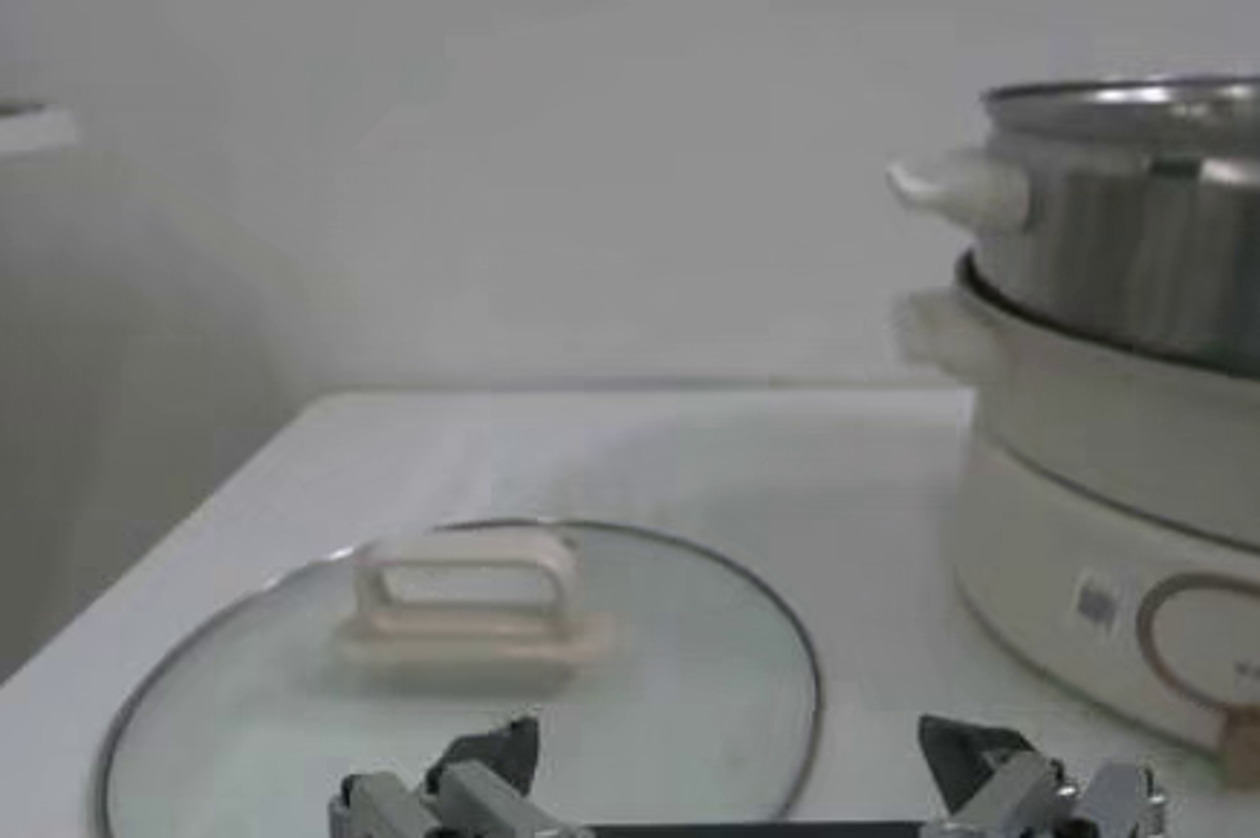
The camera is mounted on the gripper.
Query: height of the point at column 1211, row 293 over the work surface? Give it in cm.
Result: approximately 17.2 centimeters
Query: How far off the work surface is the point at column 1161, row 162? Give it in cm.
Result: approximately 20.7 centimeters
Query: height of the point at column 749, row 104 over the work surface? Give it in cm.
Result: approximately 20.0 centimeters
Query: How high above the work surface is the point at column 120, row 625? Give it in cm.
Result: approximately 0.0 centimeters
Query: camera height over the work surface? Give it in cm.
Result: approximately 24.4 centimeters
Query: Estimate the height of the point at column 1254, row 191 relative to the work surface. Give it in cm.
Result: approximately 20.2 centimeters
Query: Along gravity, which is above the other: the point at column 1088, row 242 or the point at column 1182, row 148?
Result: the point at column 1182, row 148
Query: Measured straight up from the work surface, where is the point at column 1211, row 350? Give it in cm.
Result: approximately 15.5 centimeters
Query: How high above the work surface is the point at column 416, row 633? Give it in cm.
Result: approximately 2.8 centimeters
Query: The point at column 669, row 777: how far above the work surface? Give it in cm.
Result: approximately 0.0 centimeters
